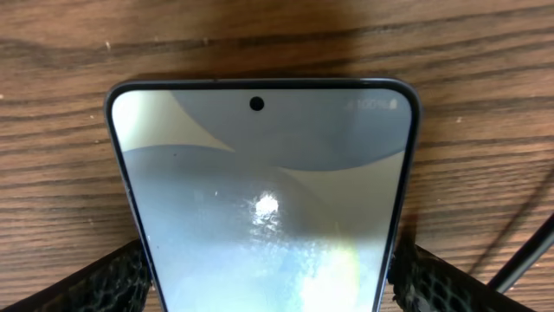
How much space is there between your fingertips and the phone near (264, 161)? Answer: 1.5 inches.
